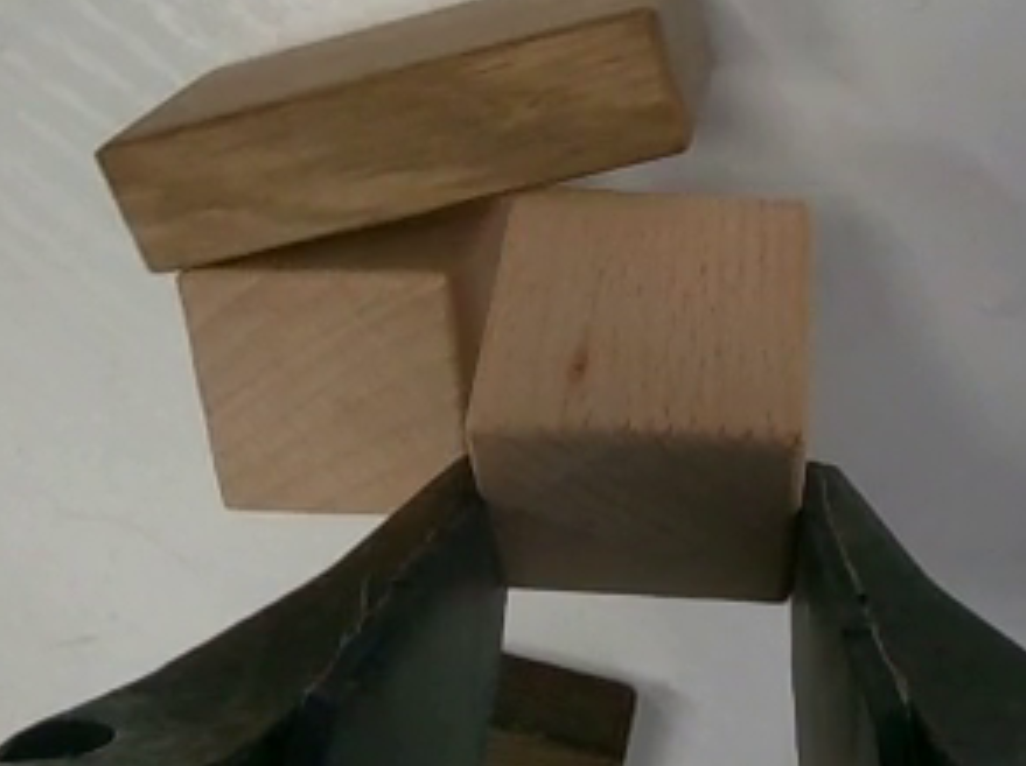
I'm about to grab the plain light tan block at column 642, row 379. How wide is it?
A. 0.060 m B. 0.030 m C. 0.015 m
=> B. 0.030 m
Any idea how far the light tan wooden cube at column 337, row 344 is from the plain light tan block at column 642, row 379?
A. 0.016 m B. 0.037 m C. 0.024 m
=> B. 0.037 m
